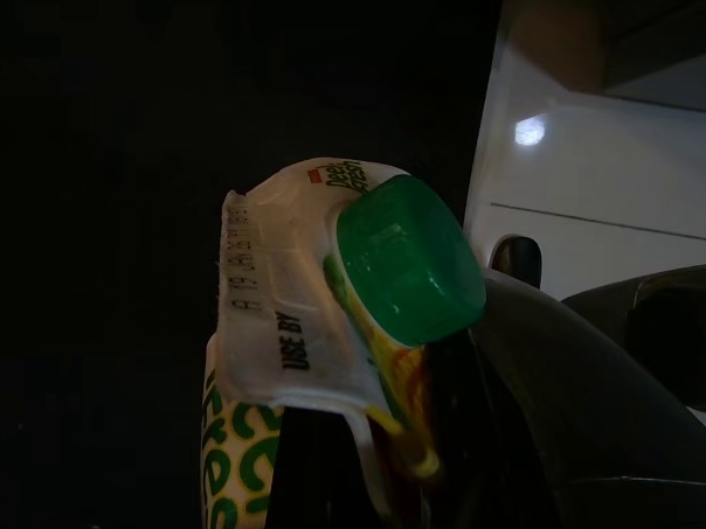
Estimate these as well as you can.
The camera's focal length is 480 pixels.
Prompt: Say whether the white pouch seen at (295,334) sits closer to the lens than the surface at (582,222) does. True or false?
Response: true

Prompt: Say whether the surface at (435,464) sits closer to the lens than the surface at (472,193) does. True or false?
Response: true

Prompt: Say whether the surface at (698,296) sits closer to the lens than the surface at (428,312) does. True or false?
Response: false

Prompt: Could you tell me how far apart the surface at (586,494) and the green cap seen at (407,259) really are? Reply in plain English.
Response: About 2.1 in.

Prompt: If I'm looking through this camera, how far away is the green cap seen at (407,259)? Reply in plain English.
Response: It's about 2.6 in away.

